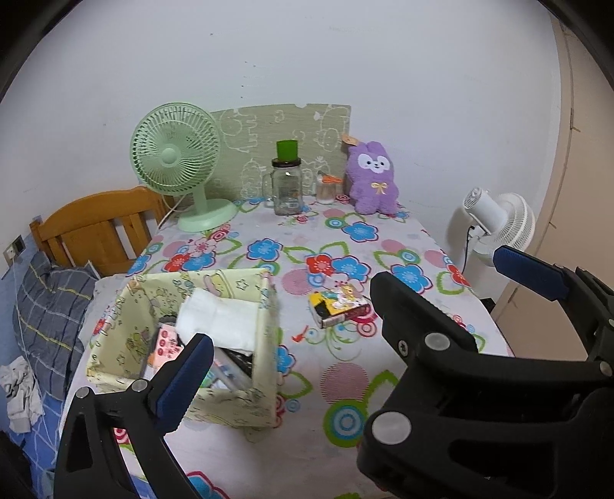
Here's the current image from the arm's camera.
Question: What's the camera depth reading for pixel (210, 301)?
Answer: 24.4 centimeters

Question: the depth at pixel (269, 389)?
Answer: 18.0 centimeters

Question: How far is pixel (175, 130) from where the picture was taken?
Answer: 35.3 centimeters

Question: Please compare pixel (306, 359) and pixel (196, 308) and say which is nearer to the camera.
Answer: pixel (196, 308)

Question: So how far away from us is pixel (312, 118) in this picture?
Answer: 56.7 centimeters

